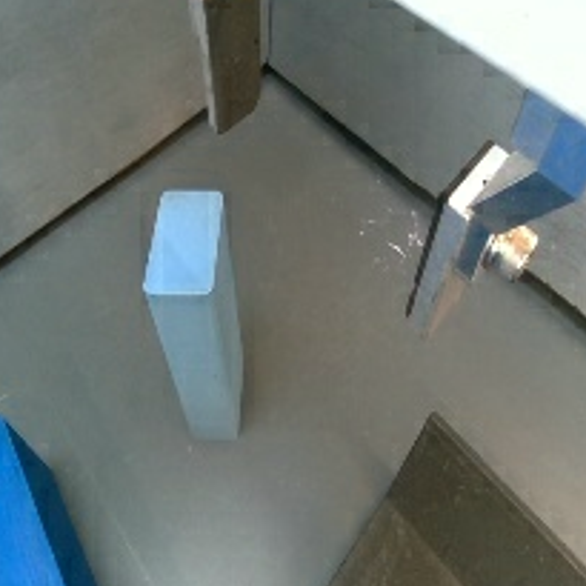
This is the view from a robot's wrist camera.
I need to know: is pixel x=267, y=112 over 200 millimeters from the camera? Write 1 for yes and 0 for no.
1
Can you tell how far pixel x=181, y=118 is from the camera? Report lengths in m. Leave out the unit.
0.350
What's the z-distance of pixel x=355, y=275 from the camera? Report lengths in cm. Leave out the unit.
29.4
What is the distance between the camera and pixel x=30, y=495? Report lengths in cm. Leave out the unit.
18.0
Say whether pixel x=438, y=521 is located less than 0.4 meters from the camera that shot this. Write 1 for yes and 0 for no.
1
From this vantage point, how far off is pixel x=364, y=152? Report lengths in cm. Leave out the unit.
34.9
